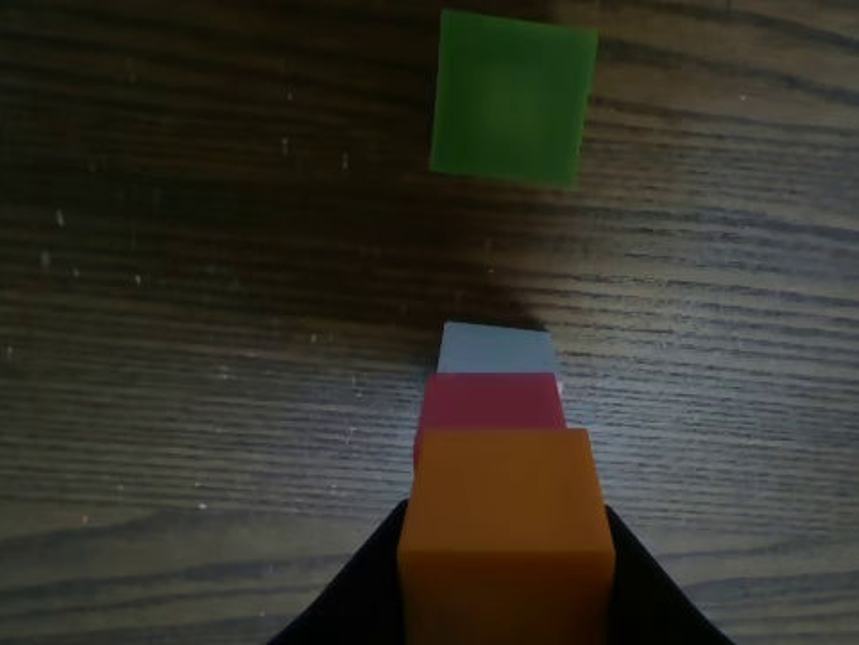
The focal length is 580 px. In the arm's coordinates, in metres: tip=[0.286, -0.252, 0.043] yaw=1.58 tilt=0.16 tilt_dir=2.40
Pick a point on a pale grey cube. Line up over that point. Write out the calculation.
Pale grey cube: pixel (494, 346)
Spot straight below the gripper: (498, 538)
Gap right in the image ≈ 0.001 m
Gap up in the image ≈ 0.016 m
Image right, in the arm's axes = (cos(yaw), sin(yaw)) = (cos(1.58), sin(1.58)) = (-0.009, 1.000)
Image up, in the arm's axes = (-sin(yaw), cos(yaw)) = (-1.000, -0.009)
Move = gap right * image right + gap up * image up = 0.001 * (-0.009, 1.000) + 0.016 * (-1.000, -0.009) = (-0.016, 0.001) m
Goal = tip + move = (0.286, -0.252) + (-0.016, 0.001) = (0.270, -0.251) m
Length of the move = sqrt((-0.016)^2 + 0.001^2) = 0.016 m
Lined up to begin with (within 0.02 m)? 0.016 < 0.02, so yes
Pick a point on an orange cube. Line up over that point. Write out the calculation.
Orange cube: pixel (507, 527)
Spot straight below the gripper: (498, 538)
Gap right in the image ≈ 0.000 m
Gap up in the image ≈ 0.016 m
Image right, in the arm's axes = (cos(yaw), sin(yaw)) = (cos(1.58), sin(1.58)) = (-0.009, 1.000)
Image up, in the arm's axes = (-sin(yaw), cos(yaw)) = (-1.000, -0.009)
Move = gap right * image right + gap up * image up = 0.000 * (-0.009, 1.000) + 0.016 * (-1.000, -0.009) = (-0.016, 0.000) m
Goal = tip + move = (0.286, -0.252) + (-0.016, 0.000) = (0.270, -0.252) m
Length of the move = sqrt((-0.016)^2 + 0.000^2) = 0.016 m
Lined up to begin with (within 0.02 m)? 0.016 < 0.02, so yes
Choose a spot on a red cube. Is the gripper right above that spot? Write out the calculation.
Red cube: pixel (489, 404)
Spot straight below the gripper: (498, 538)
Gap right in the image ≈ -0.001 m
Gap up in the image ≈ 0.015 m
Image right, in the arm's axes = (cos(yaw), sin(yaw)) = (cos(1.58), sin(1.58)) = (-0.009, 1.000)
Image up, in the arm's axes = (-sin(yaw), cos(yaw)) = (-1.000, -0.009)
Move = gap right * image right + gap up * image up = -0.001 * (-0.009, 1.000) + 0.015 * (-1.000, -0.009) = (-0.015, -0.001) m
Goal = tip + move = (0.286, -0.252) + (-0.015, -0.001) = (0.271, -0.253) m
Length of the move = sqrt((-0.015)^2 + (-0.001)^2) = 0.015 m
Lined up (within 0.02 m)? 0.015 < 0.02, so yes
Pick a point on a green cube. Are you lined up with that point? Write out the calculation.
Green cube: pixel (514, 97)
Spot straight below the gripper: (498, 538)
Gap right in the image ≈ 0.005 m
Gap up in the image ≈ 0.069 m
Image right, in the arm's axes = (cos(yaw), sin(yaw)) = (cos(1.58), sin(1.58)) = (-0.009, 1.000)
Image up, in the arm's axes = (-sin(yaw), cos(yaw)) = (-1.000, -0.009)
Move = gap right * image right + gap up * image up = 0.005 * (-0.009, 1.000) + 0.069 * (-1.000, -0.009) = (-0.069, 0.004) m
Goal = tip + move = (0.286, -0.252) + (-0.069, 0.004) = (0.217, -0.248) m
Length of the move = sqrt((-0.069)^2 + 0.004^2) = 0.069 m
Lined up (within 0.02 m)? 0.069 >= 0.02, so no
